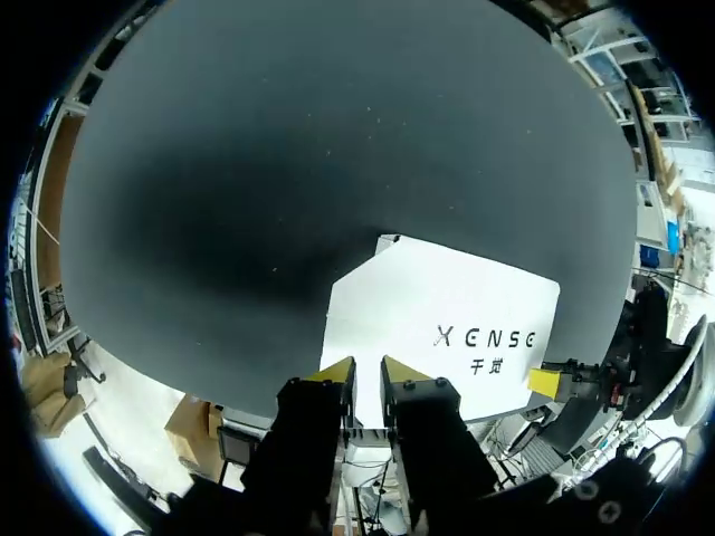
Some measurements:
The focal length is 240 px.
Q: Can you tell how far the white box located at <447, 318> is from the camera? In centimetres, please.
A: 16.8
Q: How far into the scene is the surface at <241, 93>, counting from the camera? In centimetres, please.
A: 14.3
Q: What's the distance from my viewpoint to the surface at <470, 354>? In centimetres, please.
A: 17.5
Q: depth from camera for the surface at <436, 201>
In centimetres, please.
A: 19.4
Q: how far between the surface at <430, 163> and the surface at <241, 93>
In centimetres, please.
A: 19.0
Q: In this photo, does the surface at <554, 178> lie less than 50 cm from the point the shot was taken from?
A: yes
